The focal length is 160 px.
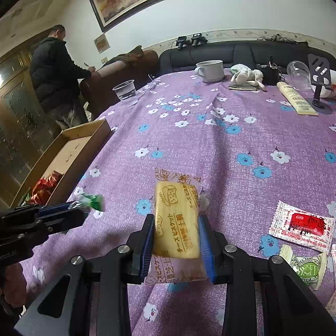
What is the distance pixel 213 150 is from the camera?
216mm

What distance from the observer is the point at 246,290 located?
44mm

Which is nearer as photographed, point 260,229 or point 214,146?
point 260,229

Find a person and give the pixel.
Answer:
(55,75)

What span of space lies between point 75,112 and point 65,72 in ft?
1.22

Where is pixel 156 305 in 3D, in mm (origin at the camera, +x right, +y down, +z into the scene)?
(-12, 121, 102)

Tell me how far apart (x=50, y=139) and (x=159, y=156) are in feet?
10.55

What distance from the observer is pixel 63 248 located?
17.0 centimetres

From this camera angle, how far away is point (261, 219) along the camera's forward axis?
5.15 inches

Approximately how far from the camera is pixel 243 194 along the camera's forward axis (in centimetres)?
15.8

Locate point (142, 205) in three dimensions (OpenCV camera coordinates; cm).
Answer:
(-3.2, 4.5, 19.2)

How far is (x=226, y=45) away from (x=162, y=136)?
1390mm

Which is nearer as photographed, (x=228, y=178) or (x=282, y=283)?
(x=282, y=283)

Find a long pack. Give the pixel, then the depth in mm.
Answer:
(295,98), 231 mm

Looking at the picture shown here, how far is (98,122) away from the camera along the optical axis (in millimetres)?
364

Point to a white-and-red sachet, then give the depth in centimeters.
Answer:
[303, 226], 9.8 centimeters

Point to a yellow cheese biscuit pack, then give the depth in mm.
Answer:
(177, 220), 112 mm

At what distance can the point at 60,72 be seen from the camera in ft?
2.75

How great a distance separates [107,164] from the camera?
27.6 centimetres

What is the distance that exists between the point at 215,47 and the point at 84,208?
1.57m

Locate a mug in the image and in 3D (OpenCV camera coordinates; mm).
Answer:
(210,71), at (124, -295, 405)

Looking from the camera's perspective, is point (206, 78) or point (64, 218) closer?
point (64, 218)
